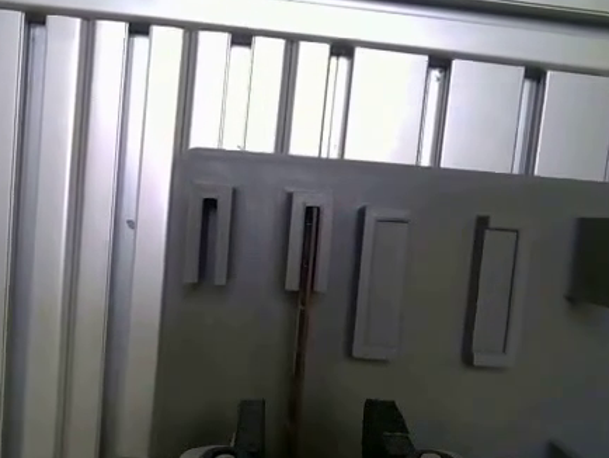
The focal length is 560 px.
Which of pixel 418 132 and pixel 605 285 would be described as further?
pixel 418 132

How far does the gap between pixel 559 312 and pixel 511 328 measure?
25 millimetres

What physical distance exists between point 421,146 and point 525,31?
0.202 feet

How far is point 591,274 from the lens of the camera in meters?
0.21

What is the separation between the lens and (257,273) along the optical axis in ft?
0.70

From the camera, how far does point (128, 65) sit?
8.56 inches

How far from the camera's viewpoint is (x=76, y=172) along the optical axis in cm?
21.5

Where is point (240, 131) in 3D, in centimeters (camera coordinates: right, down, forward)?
(-2.5, -3.8, 22.1)

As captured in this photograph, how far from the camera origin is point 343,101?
225 mm

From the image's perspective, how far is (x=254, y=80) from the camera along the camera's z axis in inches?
8.69

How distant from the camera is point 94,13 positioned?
21.4 centimetres

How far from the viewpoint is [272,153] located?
0.21 m

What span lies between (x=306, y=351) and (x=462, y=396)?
6.7 cm

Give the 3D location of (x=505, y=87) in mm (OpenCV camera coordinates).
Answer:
(80, -56, 231)

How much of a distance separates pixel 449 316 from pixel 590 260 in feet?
0.18

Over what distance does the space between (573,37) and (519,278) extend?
10.1 centimetres

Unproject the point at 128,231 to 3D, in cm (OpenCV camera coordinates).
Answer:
(-7.0, 0.1, 21.7)

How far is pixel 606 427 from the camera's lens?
0.23 m

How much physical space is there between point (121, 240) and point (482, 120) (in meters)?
0.15
